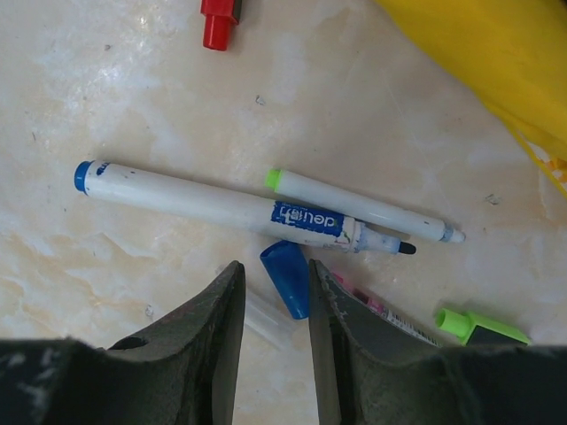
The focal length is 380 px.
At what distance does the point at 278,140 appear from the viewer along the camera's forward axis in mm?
154

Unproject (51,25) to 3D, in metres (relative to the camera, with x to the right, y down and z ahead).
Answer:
(-0.092, -0.074, 0.151)

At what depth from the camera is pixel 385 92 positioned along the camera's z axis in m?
0.145

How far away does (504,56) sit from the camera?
11.1 cm

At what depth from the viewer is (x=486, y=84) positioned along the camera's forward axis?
0.116m

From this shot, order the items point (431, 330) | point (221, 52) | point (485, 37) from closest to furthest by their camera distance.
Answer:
point (485, 37)
point (221, 52)
point (431, 330)

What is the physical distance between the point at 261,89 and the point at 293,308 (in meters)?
0.089

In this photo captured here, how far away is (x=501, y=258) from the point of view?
157mm

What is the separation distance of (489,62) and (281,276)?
103 mm

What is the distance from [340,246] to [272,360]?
0.070 meters

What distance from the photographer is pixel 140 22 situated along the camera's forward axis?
0.484ft

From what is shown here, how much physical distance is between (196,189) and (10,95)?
9.0cm

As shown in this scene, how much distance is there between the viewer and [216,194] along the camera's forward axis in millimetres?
152

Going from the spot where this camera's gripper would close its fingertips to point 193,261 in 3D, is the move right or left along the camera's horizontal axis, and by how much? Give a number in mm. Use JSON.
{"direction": "left", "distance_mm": 37}

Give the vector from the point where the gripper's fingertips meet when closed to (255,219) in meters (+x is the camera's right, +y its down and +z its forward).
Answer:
(-0.008, -0.019, 0.001)

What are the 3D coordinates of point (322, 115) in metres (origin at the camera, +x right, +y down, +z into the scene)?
(0.015, -0.038, 0.150)

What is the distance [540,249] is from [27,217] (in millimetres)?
223

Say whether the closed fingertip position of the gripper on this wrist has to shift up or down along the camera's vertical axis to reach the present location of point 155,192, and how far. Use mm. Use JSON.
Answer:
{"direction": "up", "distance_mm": 29}

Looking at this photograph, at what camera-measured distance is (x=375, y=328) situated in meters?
0.082

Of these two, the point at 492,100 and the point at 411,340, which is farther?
the point at 492,100

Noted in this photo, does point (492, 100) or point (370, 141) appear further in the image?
point (370, 141)

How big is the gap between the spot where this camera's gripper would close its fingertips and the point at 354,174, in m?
0.049

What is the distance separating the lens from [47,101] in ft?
0.522

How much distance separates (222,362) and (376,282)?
91 mm

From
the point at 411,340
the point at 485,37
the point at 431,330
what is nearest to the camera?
the point at 411,340

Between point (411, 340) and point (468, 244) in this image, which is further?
point (468, 244)

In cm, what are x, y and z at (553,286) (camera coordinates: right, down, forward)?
(11.3, 3.1, 15.8)
